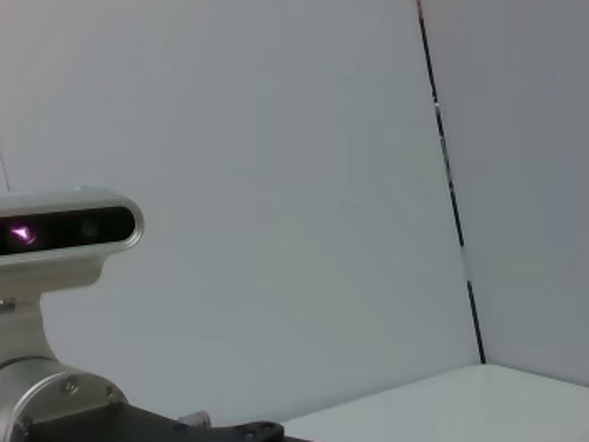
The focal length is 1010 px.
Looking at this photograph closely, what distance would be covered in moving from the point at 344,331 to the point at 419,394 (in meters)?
0.09

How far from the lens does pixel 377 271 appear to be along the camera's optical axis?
95.6 centimetres

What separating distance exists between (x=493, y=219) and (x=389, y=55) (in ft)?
0.60

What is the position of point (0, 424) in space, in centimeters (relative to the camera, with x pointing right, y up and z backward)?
(-11.5, -8.0, -40.0)

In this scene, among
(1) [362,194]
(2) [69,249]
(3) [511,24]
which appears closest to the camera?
(2) [69,249]

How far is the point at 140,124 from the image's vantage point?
880mm

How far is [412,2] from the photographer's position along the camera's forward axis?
0.96m

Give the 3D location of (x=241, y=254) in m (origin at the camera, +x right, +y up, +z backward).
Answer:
(-0.048, -0.030, -0.912)

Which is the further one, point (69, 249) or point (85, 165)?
point (85, 165)

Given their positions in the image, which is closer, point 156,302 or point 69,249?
point 69,249

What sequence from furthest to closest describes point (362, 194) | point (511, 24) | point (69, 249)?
point (362, 194), point (511, 24), point (69, 249)

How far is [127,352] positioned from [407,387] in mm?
266

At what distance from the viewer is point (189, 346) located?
2.951ft

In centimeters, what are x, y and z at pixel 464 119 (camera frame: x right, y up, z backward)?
(15.6, 9.3, -92.3)

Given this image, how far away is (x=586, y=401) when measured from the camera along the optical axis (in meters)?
0.80

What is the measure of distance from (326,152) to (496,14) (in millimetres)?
199

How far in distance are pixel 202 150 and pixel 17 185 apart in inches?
6.22

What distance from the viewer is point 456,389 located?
35.93 inches

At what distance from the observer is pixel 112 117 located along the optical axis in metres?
0.87

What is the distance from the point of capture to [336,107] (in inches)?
36.86

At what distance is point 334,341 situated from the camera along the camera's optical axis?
94.4 cm

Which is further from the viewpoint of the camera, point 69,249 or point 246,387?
point 246,387

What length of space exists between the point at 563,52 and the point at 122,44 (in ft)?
1.20
